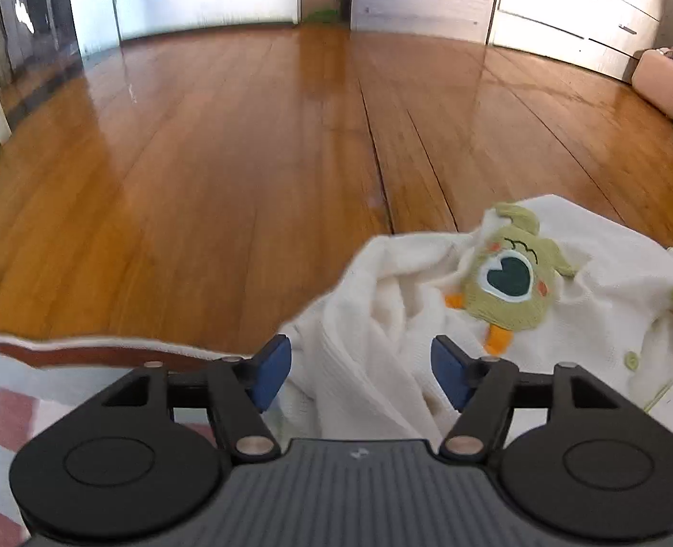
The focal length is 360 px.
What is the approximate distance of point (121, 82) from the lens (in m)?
0.611

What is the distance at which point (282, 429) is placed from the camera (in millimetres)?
195

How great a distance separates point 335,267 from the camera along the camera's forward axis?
0.286 metres

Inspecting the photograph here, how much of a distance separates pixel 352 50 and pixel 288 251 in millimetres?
604

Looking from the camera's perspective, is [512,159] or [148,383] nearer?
[148,383]

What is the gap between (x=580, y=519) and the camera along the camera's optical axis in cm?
3.6

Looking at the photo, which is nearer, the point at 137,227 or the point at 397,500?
the point at 397,500

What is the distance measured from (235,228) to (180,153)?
17.2 cm

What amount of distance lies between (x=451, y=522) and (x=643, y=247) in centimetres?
44.1

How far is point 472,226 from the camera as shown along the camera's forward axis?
1.051ft

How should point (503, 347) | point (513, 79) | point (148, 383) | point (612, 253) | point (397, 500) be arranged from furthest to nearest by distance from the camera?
point (513, 79), point (612, 253), point (503, 347), point (148, 383), point (397, 500)

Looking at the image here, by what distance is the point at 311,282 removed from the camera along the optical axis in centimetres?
27.6

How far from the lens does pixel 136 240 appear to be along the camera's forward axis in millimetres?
304

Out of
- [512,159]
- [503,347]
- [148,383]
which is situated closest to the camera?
[148,383]

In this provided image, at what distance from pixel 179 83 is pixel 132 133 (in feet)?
0.636

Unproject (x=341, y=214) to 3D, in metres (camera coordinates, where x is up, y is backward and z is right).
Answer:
(0.054, -0.326, 0.005)

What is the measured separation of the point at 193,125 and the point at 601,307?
1.738ft

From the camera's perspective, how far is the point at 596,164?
42.4 cm

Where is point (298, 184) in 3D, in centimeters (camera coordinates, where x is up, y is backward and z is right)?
(8.9, -35.2, -3.8)

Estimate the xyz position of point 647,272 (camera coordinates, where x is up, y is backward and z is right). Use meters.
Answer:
(0.000, -0.280, 0.340)

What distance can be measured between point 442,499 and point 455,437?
0.017m

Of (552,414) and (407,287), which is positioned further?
(407,287)

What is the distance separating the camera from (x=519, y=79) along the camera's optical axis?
0.641 meters
